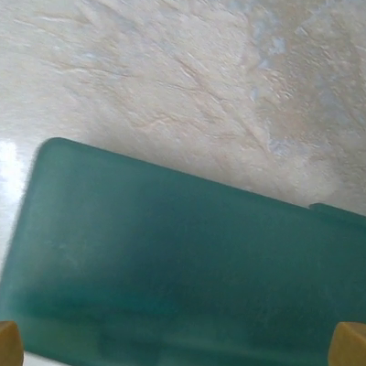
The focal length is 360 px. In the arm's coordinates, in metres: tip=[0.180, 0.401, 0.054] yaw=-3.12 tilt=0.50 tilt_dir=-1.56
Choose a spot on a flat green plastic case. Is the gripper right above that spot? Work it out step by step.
Flat green plastic case: pixel (201, 294)
Going straight down, the gripper lands at: (175, 319)
Offset right in the picture ≈ 0.008 m
Offset up in the picture ≈ 0.008 m
Picture right, in the arm's axes = (cos(yaw), sin(yaw)) = (cos(-3.12), sin(-3.12)) = (-1.000, -0.022)
Picture up, in the arm's axes = (-sin(yaw), cos(yaw)) = (0.022, -1.000)
Move = offset right × picture right + offset up × picture up = 0.008 × (-1.000, -0.022) + 0.008 × (0.022, -1.000) = (-0.008, -0.008) m
New position = tip + move = (0.180, 0.401) + (-0.008, -0.008) = (0.172, 0.393) m
Length of the move = √((-0.008)² + (-0.008)²) = 0.011 m
Lined up (within 0.02 m)? 0.011 < 0.02, so yes
